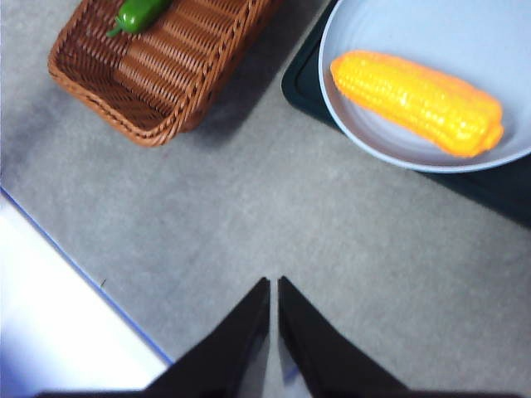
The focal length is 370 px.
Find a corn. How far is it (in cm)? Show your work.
Position in the image: (419, 99)
Edges: (339, 56), (500, 140)
Size in the image = sqrt((500 - 339)^2 + (140 - 56)^2) = 182 px
Real size: about 13.3 cm
Distance = focal length * real size / size in the image = 370 * 13.3 / 182 = 27.0 cm
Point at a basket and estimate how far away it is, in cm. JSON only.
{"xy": [165, 70], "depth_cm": 39.3}
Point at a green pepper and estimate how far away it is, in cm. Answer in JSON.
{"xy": [137, 12], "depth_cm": 38.1}
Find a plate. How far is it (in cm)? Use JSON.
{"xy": [373, 41], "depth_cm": 32.9}
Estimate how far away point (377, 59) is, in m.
0.287
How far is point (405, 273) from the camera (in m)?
0.283
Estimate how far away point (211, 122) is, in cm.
37.3
